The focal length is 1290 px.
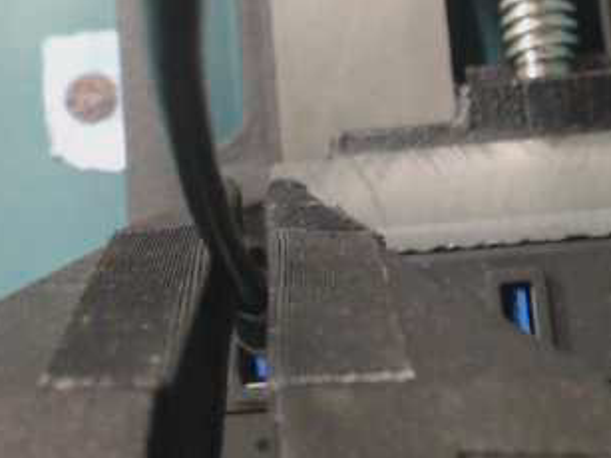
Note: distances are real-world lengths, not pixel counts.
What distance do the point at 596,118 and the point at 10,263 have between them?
0.399 ft

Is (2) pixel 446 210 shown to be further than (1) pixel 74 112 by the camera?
No

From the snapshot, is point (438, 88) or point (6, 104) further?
point (6, 104)

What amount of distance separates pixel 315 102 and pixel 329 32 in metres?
0.01

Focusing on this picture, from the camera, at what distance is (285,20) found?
0.24 m

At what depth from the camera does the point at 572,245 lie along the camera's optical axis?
20.6 cm

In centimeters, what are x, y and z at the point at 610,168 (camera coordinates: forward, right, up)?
(20.8, 4.9, 1.0)

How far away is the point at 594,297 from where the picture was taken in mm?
204

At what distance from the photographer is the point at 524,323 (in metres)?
0.20

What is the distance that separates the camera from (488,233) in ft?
0.68

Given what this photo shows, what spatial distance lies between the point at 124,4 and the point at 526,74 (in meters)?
0.09

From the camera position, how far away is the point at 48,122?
268mm

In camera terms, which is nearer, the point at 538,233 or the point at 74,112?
the point at 538,233

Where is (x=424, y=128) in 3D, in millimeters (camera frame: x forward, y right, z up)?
(218, 20, 17)

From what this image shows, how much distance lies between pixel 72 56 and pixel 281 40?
5.3 centimetres

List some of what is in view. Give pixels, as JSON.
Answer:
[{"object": "small dark USB", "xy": [249, 333]}]

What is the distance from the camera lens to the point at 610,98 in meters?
0.22

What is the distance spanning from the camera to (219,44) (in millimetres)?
270
